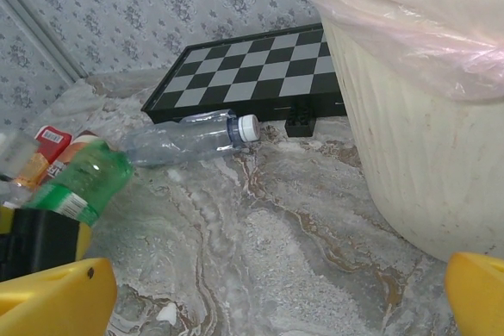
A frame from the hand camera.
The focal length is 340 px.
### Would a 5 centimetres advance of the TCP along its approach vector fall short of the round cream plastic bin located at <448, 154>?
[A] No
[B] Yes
[B] Yes

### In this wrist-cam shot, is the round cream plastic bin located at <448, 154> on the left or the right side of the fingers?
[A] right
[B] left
[A] right

